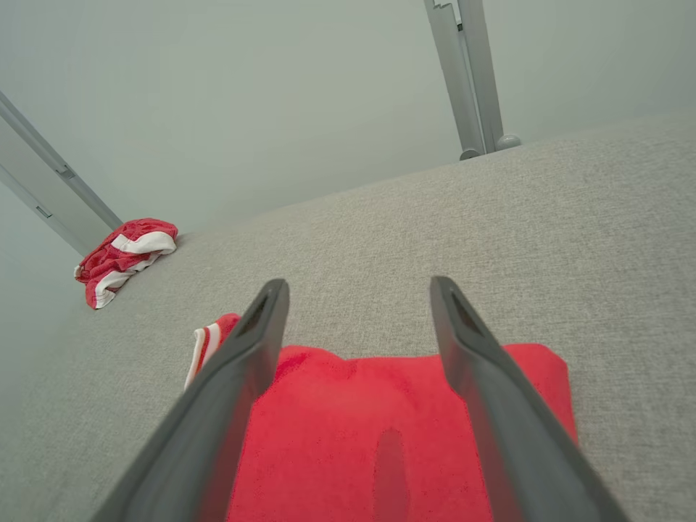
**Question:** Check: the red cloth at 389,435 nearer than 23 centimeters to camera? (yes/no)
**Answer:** yes

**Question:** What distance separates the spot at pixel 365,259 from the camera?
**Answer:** 29.5 centimeters

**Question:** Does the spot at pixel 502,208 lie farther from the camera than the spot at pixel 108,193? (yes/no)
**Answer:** no

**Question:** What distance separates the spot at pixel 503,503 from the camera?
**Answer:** 6.1 centimeters

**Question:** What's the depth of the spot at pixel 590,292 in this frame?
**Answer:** 19.5 centimeters

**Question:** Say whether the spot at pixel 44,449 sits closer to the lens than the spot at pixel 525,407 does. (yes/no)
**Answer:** no

